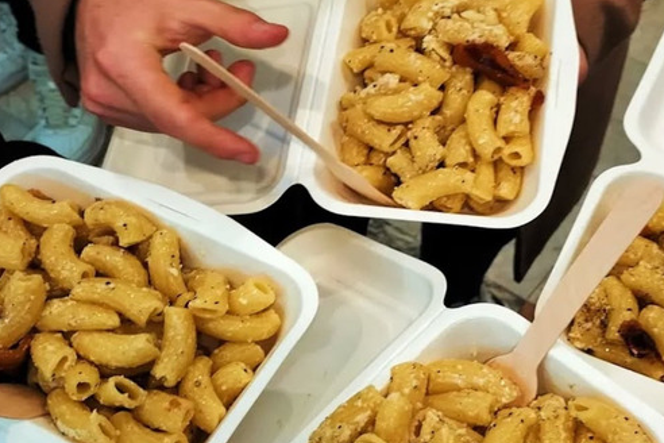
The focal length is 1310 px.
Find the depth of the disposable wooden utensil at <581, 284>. 591 millimeters.
